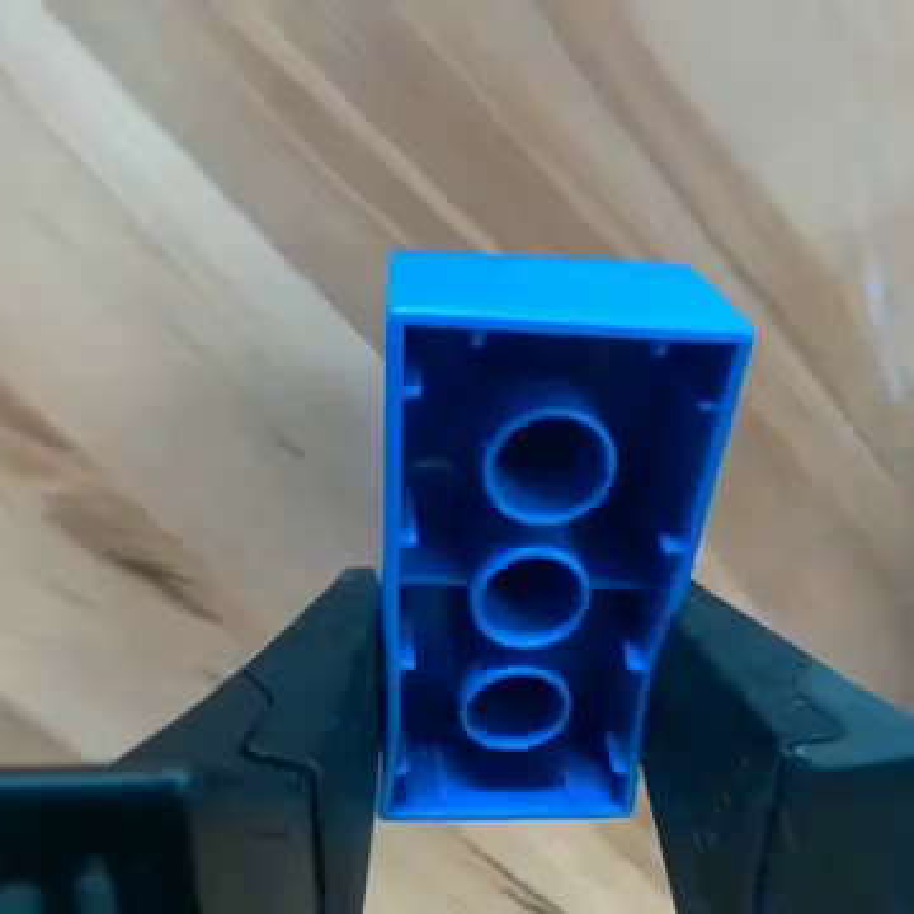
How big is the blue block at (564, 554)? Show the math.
True span: about 6.5 cm
Endpoints: (559, 819), (571, 261)
Span in the image = sqrt((571 - 559)^2 + (819 - 261)^2) = 558 px
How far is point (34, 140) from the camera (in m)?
0.108
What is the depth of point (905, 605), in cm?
13.3
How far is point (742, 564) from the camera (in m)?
0.131
